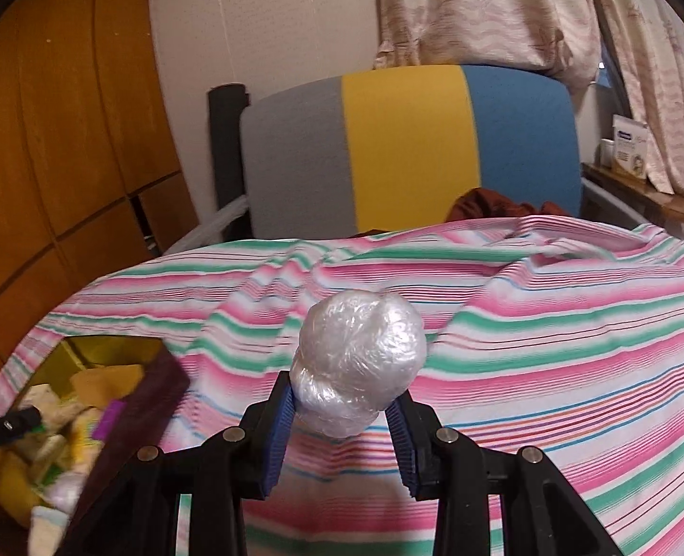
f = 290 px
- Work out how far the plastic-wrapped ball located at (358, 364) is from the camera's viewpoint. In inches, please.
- 3.4in
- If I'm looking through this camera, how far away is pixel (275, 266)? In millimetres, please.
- 387mm
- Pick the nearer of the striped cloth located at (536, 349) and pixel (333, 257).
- The striped cloth located at (536, 349)
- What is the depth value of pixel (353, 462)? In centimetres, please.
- 15.6cm
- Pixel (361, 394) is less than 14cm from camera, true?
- Yes
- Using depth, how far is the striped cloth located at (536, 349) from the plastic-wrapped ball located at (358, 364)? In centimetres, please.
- 20.8cm
